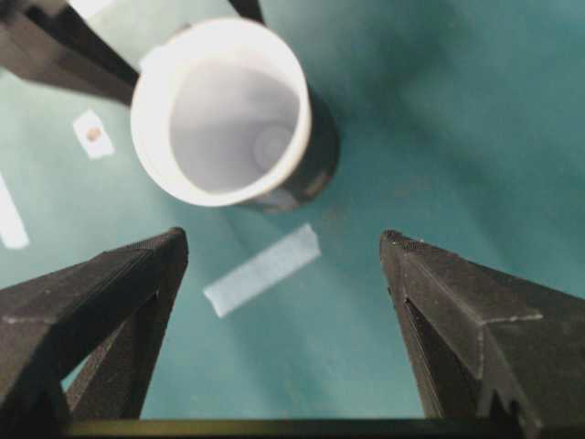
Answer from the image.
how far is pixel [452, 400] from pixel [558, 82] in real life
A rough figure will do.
0.23 m
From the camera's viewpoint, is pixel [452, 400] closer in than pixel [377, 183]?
yes
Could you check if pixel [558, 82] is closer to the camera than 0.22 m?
no
